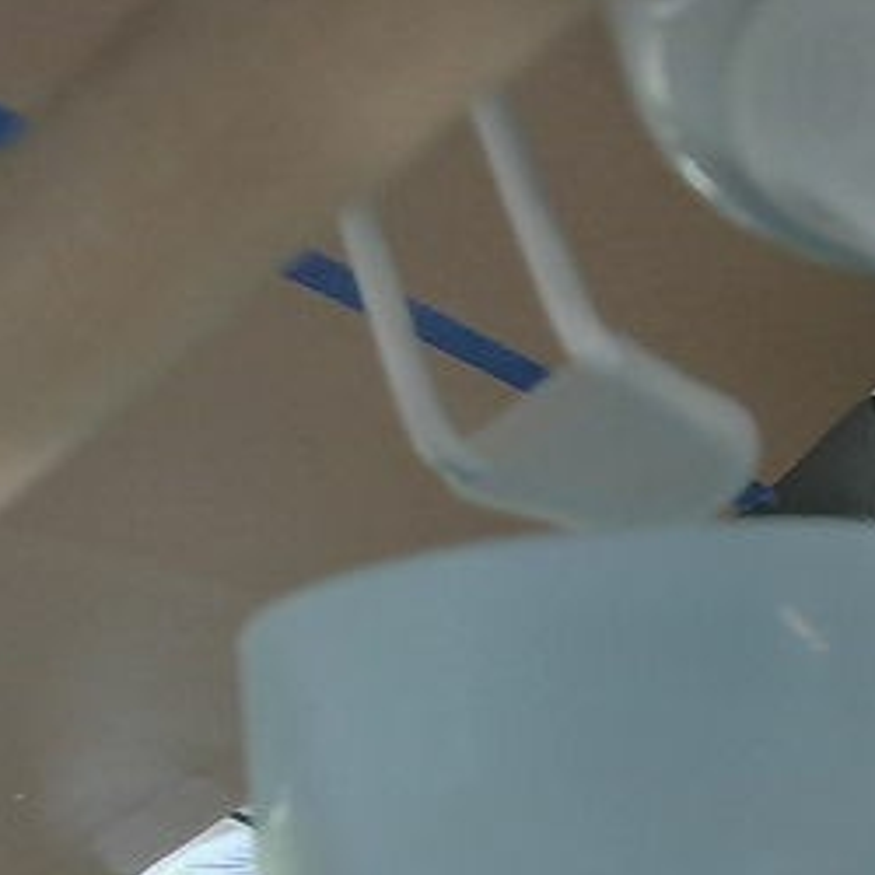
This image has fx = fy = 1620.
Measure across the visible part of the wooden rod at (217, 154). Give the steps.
Physical span ≈ 1.3 cm
Edges: (115, 34), (298, 250)
Span in pixels = √((298 − 115)² + (250 − 34)²) = 283 px
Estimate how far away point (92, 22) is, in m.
0.277
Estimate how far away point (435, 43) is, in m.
0.069
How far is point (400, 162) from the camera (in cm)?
7.6
